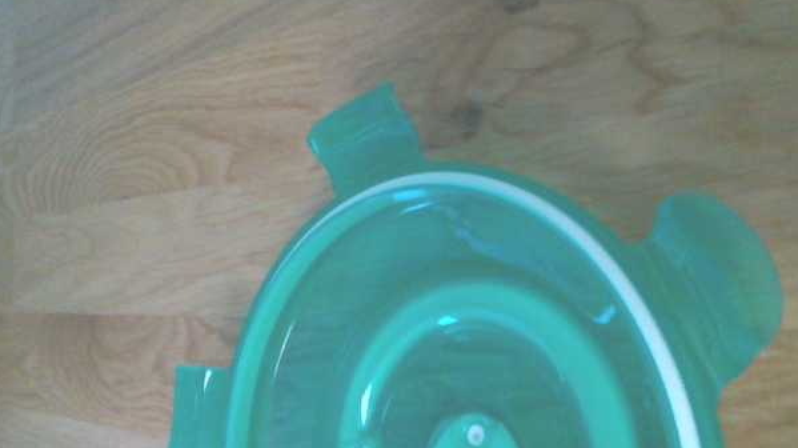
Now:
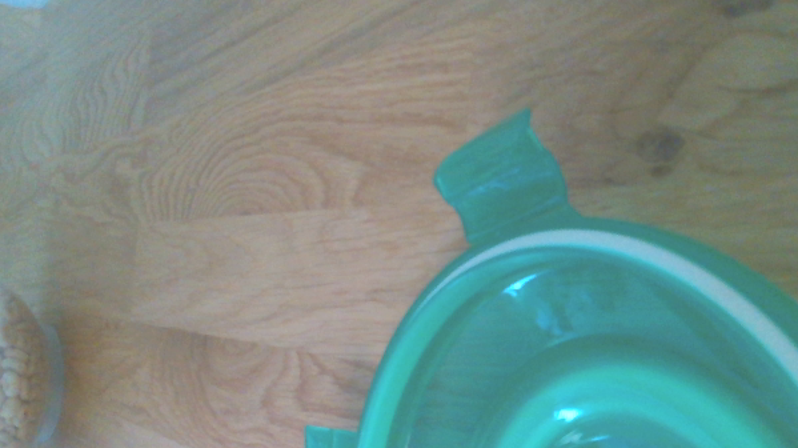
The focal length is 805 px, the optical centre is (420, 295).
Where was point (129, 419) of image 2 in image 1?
[20, 405]
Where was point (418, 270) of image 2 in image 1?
[288, 232]
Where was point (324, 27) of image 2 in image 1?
[188, 26]
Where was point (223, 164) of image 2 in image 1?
[98, 155]
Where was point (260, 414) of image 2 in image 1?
[153, 378]
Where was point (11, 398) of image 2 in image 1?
out of view
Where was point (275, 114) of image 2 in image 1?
[146, 105]
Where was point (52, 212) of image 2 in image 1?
out of view
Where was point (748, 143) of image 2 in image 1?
[528, 109]
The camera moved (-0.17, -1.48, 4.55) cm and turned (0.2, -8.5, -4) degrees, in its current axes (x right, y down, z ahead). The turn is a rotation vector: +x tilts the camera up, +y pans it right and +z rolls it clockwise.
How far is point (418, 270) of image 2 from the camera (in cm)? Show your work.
Match in image 1: (288, 232)
Lens distortion: small
Corrected for the turn = (288, 232) rotated by (-0.2, 8.5, 4) degrees = (413, 231)
Shift in y = 231 - 270 = -39 px
Pixels from centre = 231 - 295 = -64 px
Depth = (focal length * move down - pixels from centre * move ahead) / shift = (805 * (-1.48) - (-64) * 4.55) / (-39) = (-1191.4 - (-291.2)) / (-39) = -900.2 / (-39) = 23.1 cm
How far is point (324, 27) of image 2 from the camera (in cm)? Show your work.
Match in image 1: (188, 26)
Lens distortion: small
Corrected for the turn = (188, 26) rotated by (-0.2, 8.5, 4) degrees = (331, 26)
Shift in x = 331 - 324 = 7 px, too small to triangulate
Depth by eye: about 28.5 cm
